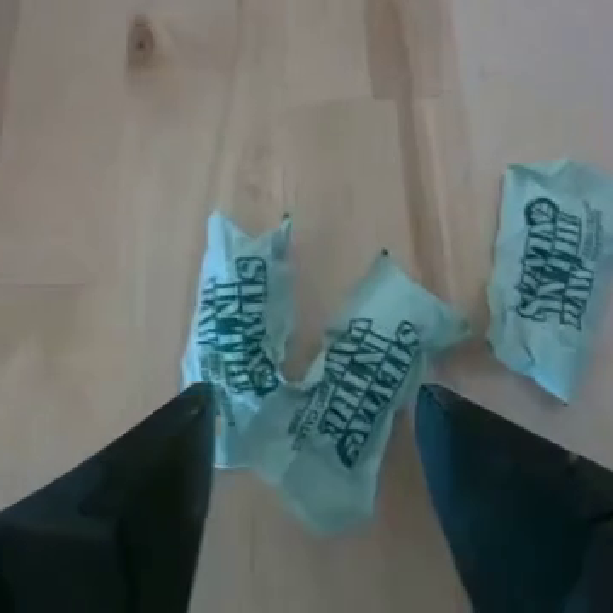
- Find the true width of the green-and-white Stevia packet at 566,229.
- That'd be about 1.1 inches.
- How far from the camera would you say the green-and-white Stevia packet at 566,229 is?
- 5.0 inches from the camera.
